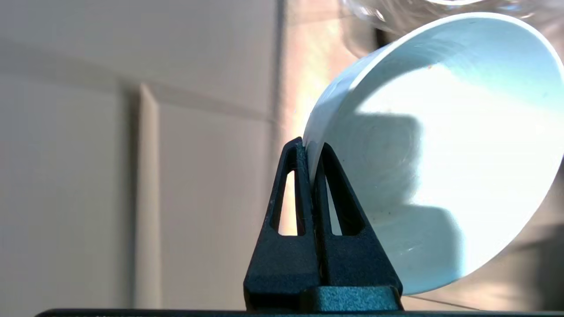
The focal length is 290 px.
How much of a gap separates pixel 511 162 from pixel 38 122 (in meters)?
0.315

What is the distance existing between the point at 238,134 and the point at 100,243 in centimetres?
27.1

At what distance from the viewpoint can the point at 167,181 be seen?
333mm

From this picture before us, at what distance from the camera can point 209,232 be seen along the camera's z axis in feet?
1.355

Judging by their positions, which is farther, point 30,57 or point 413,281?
point 30,57

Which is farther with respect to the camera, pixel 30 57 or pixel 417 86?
pixel 30 57

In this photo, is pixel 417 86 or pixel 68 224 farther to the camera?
pixel 68 224

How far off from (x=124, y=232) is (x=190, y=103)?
0.561 ft

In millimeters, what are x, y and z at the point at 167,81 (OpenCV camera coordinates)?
(-127, -92, 327)

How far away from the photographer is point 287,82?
2.255ft

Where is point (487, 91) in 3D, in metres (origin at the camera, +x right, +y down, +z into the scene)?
(0.115, -0.039, 0.155)

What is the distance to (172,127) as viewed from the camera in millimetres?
338

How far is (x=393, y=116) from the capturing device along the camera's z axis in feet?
0.558

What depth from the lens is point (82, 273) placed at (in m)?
0.244

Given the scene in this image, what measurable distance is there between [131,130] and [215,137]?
0.474ft

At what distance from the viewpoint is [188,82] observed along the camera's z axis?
1.181 feet

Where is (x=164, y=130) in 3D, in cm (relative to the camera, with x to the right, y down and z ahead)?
(-13.1, -3.5, 32.6)

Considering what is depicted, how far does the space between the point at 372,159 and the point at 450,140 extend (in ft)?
0.162

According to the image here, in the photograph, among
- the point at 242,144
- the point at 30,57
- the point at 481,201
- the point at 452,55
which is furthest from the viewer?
the point at 242,144

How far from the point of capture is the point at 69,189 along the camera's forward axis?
23.2 cm

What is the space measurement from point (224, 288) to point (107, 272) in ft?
0.735

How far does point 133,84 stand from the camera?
11.19 inches

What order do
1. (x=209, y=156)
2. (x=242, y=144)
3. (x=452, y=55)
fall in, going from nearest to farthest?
(x=452, y=55)
(x=209, y=156)
(x=242, y=144)
